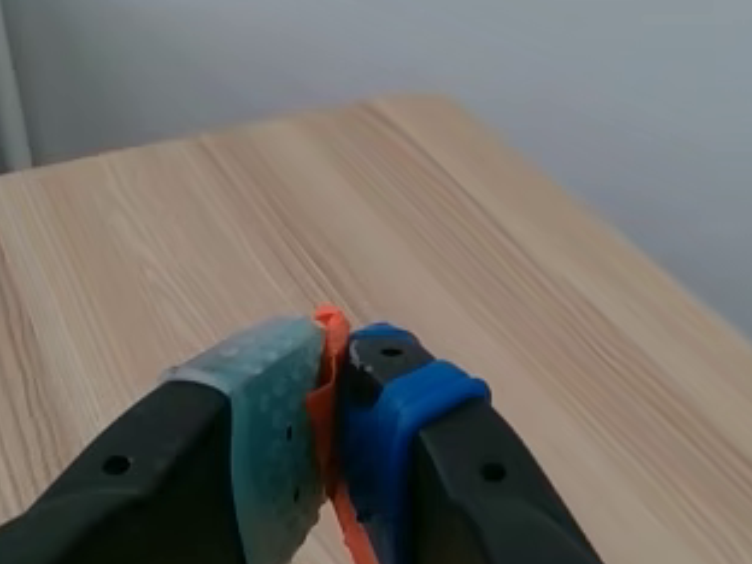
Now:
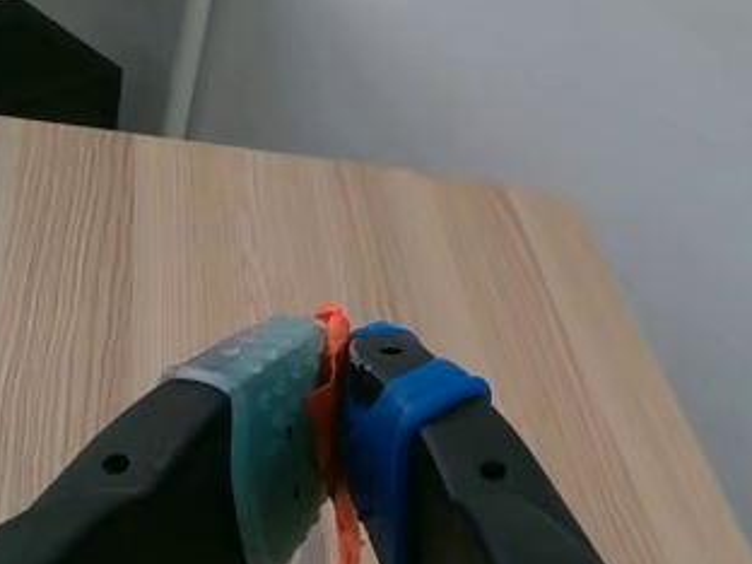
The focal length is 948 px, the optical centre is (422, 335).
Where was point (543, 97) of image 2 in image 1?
[376, 15]
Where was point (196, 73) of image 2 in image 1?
[24, 129]
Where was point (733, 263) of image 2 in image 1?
[621, 105]
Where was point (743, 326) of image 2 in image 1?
[653, 163]
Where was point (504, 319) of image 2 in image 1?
[424, 221]
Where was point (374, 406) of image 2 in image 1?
on the gripper
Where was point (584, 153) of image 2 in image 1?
[437, 54]
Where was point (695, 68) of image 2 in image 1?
out of view
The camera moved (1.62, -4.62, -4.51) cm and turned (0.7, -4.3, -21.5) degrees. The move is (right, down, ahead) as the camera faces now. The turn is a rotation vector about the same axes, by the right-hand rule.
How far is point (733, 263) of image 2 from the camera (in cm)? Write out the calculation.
In image 1: (621, 105)
Lens distortion: small
Corrected for the turn = (621, 105) rotated by (-0.7, 4.3, 21.5) degrees = (765, 216)
Disparity in y = 216 − 263 = -47 px
Pixels from centre = 216 − 335 = -119 px
Depth = (focal length × move down − pixels from centre × move ahead) / disparity = (948 × (-4.62) − (-119) × (-4.51)) / (-47) = (-4379.76 − 536.69) / (-47) = -4916.45 / (-47) = 104.6 cm
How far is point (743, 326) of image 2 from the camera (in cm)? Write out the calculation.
In image 1: (653, 163)
Lens distortion: small
Corrected for the turn = (653, 163) rotated by (-0.7, 4.3, 21.5) degrees = (774, 283)
Disparity in y = 283 − 326 = -43 px
Pixels from centre = 283 − 335 = -52 px
Depth = (focal length × move down − pixels from centre × move ahead) / disparity = (948 × (-4.62) − (-52) × (-4.51)) / (-43) = (-4379.76 − 234.52) / (-43) = -4614.28 / (-43) = 107.3 cm
